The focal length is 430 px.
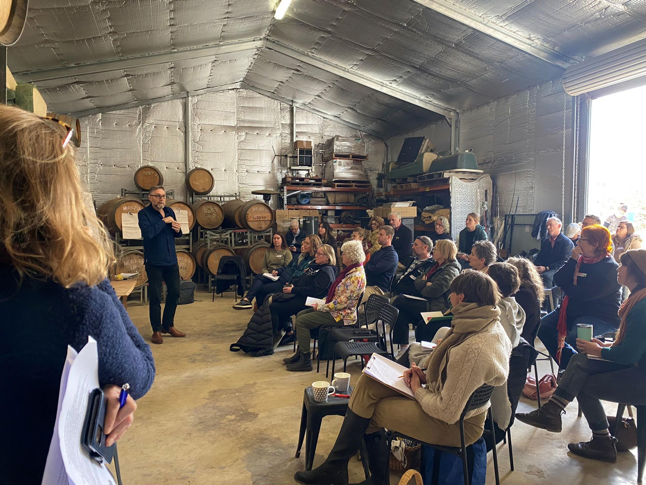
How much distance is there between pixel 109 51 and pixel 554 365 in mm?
7033

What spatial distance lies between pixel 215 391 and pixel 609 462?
294 centimetres

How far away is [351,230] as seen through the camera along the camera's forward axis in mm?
10375

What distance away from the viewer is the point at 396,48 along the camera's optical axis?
22.4ft

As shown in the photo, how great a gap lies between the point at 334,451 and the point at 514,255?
585 cm

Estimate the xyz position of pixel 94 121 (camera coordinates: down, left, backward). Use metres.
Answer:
(-2.55, 4.81, -9.12)

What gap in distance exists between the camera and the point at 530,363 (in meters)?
2.61

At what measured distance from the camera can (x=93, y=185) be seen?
9.12 metres

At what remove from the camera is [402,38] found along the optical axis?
255 inches

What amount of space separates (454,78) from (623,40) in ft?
8.33

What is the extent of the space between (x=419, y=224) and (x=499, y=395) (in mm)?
6527

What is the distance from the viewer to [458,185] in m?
7.59

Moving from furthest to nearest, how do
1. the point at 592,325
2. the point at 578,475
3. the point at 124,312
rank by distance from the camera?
the point at 592,325 → the point at 578,475 → the point at 124,312

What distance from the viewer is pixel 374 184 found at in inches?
450

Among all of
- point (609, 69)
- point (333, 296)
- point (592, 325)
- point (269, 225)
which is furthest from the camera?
point (269, 225)

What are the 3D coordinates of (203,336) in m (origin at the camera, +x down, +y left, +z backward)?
(1.20, 1.52, -5.52)

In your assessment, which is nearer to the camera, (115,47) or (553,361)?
(553,361)

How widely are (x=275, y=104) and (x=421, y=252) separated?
270 inches

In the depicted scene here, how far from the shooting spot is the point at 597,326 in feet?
11.4

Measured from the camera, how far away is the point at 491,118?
25.6ft

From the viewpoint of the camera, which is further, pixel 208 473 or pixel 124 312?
pixel 208 473

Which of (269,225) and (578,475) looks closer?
(578,475)

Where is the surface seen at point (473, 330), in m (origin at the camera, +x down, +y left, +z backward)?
(0.43, -0.74, -2.13)
